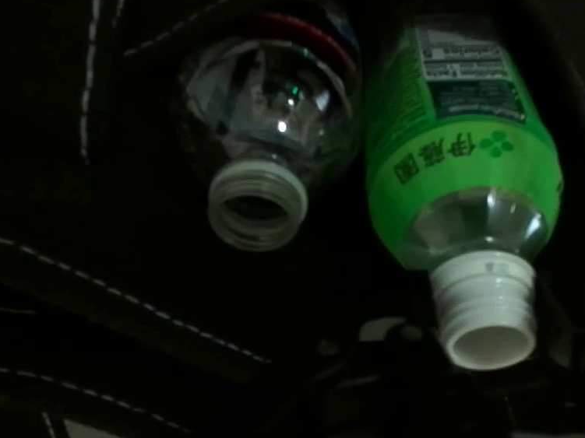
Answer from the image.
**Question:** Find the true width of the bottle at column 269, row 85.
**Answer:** 56 mm

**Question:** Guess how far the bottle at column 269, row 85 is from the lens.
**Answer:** 169 mm

